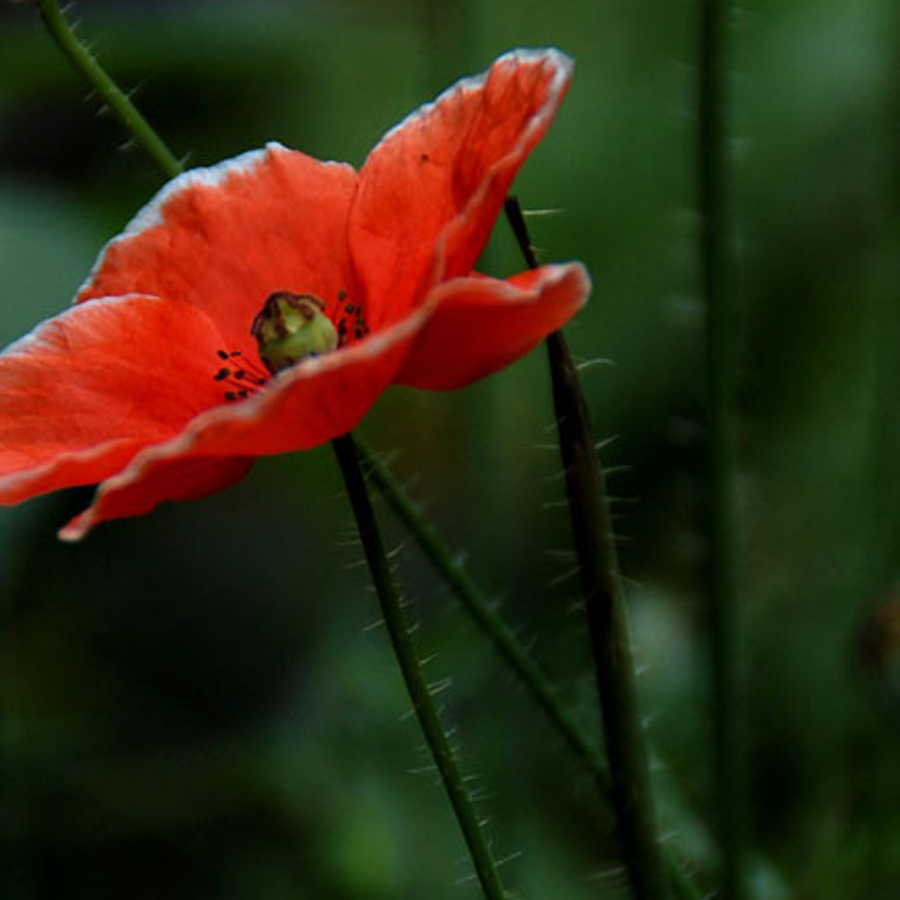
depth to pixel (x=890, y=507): 42.8 cm.
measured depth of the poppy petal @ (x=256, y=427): 27.6 cm.
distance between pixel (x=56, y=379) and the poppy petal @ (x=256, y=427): 3.5 cm.
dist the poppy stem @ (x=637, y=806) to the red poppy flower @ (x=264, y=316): 5.3 cm.
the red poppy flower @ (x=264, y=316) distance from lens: 30.7 cm.
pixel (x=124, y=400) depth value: 31.0 cm.
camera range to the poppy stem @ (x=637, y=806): 30.0 cm.
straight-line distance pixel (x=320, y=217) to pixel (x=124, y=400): 2.6 cm.
